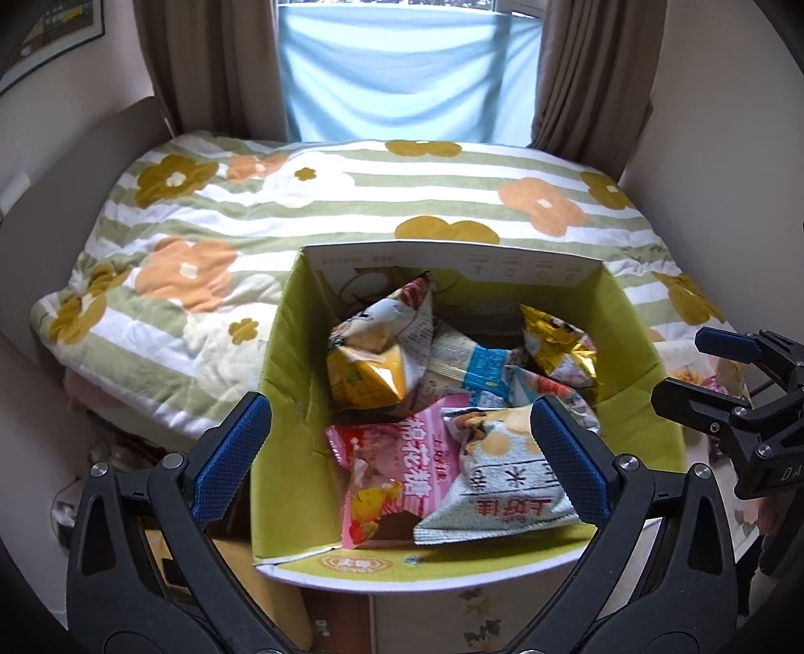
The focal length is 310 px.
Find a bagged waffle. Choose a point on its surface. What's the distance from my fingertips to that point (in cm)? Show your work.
Where the fingertips would meet: at (400, 389), depth ≈ 13.1 cm
Bagged waffle: at (378, 352), depth ≈ 23.2 cm
Ahead = object depth − fingertip depth = 23.2 − 13.1 = 10.1 cm
Right of the fingertips ≈ -1.7 cm
Down from the fingertips ≈ -0.1 cm
Total distance = √(ahead² + right² + down²) = √(10.1² + (-1.7)² + (-0.1)²) = 10.2 cm
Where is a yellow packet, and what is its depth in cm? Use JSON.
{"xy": [559, 348], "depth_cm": 25.4}
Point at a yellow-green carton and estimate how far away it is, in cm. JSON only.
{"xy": [481, 282], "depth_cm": 29.3}
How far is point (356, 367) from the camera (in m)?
0.219
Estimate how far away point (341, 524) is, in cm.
21.1
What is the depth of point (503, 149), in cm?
100.7
